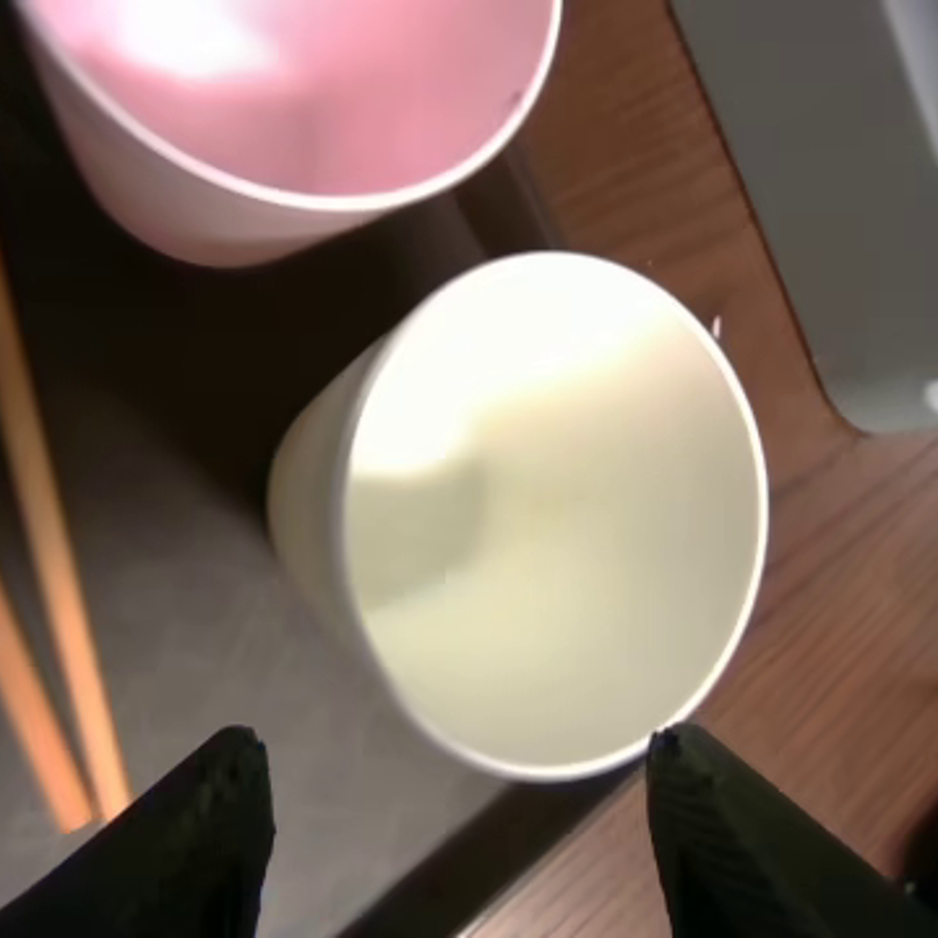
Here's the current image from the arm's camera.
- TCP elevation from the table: 0.105 m.
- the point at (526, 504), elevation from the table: 0.025 m.
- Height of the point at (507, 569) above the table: 0.023 m.
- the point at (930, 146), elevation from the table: 0.055 m.
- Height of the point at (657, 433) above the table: 0.068 m.
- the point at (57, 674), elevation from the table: 0.000 m.
